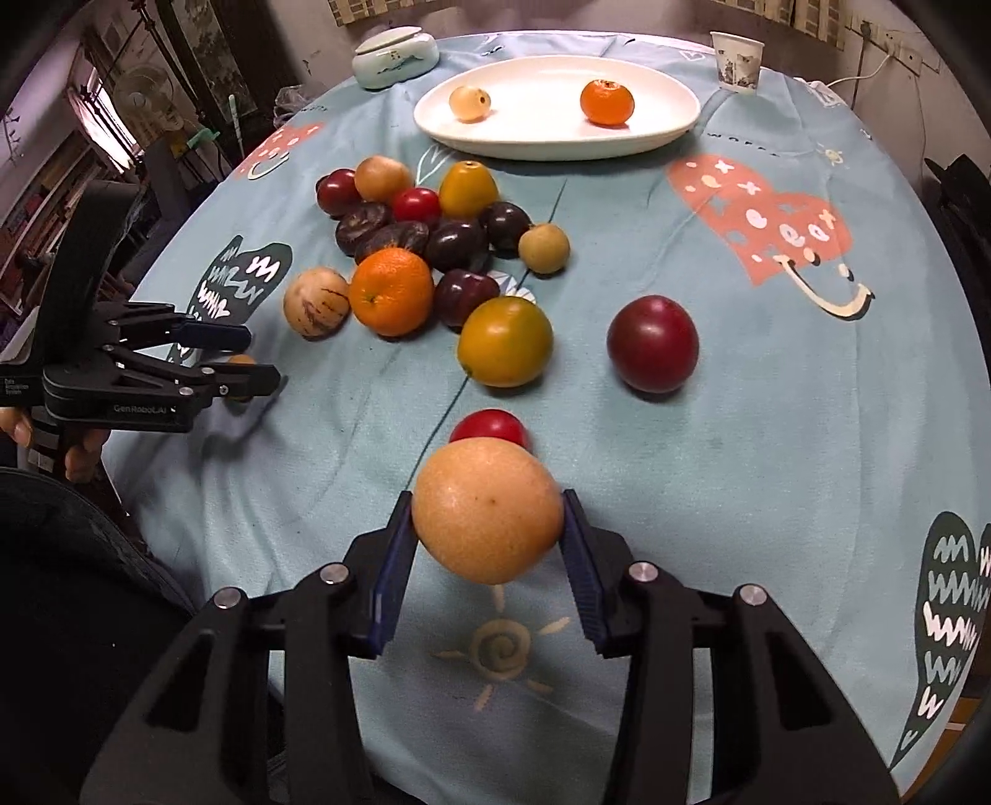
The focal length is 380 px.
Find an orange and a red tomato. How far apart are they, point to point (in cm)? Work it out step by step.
Orange: pixel (390, 295), depth ≈ 17.0 cm
Red tomato: pixel (493, 423), depth ≈ 14.2 cm
Difference in the image plane ≈ 7.6 cm
Depth difference = 17.0 - 14.2 = 2.8 cm
Total distance = √(difference in the image plane² + depth difference²) = √(7.6² + 2.8²) = 8.1 cm
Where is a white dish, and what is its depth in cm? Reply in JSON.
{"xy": [534, 121], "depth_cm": 26.3}
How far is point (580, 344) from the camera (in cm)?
17.4
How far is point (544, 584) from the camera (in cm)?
13.2
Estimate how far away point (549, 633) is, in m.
0.123
